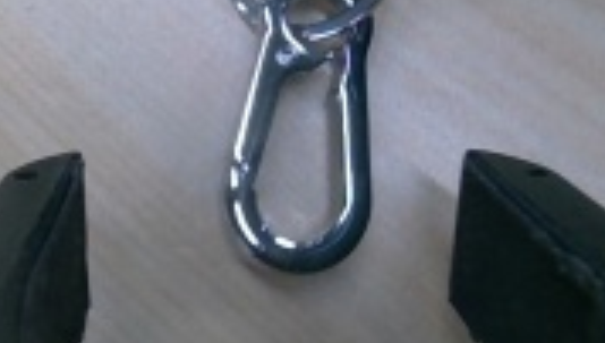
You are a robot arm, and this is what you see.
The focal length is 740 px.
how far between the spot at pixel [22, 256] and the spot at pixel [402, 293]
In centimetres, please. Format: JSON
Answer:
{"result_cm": 6.8}
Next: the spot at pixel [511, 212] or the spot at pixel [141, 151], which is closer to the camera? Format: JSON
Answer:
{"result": "spot at pixel [511, 212]"}
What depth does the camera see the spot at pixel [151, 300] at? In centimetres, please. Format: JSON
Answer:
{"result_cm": 12.0}
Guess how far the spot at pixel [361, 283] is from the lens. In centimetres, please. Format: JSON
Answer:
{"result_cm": 12.1}
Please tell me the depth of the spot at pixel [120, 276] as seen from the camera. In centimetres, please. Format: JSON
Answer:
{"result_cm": 12.0}
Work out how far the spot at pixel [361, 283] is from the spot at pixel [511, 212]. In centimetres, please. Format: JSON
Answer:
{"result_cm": 4.1}
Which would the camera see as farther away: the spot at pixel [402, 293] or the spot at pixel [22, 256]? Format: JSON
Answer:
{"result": "spot at pixel [402, 293]"}
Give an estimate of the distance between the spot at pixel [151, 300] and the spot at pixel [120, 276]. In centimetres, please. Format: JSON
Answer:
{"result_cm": 0.6}
